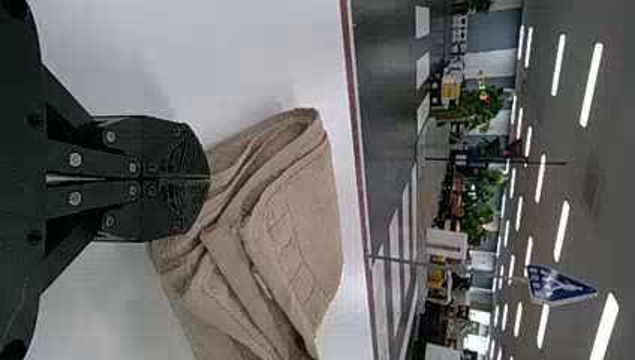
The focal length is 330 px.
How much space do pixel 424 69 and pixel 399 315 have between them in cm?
495.9

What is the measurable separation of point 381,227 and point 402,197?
129.2 cm

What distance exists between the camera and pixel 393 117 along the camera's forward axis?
4.601 metres

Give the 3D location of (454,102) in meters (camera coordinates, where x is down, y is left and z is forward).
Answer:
(-1.943, -3.504, 8.280)

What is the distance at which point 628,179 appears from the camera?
3.746 metres

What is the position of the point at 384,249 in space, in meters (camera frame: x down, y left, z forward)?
(0.977, -0.913, 4.461)

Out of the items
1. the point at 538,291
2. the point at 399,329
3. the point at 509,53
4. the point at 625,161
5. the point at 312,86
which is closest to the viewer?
the point at 312,86

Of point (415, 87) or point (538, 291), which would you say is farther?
point (415, 87)

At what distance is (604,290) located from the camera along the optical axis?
4.130m

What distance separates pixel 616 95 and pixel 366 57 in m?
3.509

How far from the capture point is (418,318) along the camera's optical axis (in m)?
7.680

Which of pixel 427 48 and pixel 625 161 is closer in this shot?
pixel 625 161

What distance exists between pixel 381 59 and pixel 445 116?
16.318 feet

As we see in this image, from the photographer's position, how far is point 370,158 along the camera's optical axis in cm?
368.9

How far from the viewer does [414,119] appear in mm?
6149

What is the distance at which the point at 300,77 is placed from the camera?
37.3 cm

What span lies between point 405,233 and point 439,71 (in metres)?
6.005

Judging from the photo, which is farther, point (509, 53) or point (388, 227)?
point (509, 53)

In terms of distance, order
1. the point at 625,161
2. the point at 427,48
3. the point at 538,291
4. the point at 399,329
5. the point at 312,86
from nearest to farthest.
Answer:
the point at 312,86 < the point at 538,291 < the point at 625,161 < the point at 399,329 < the point at 427,48

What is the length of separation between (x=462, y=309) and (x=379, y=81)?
7801 mm

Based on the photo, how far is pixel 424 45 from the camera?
6.910 meters

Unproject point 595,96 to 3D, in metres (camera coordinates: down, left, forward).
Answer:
(-1.238, -4.199, 4.857)

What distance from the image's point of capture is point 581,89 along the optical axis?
215.01 inches
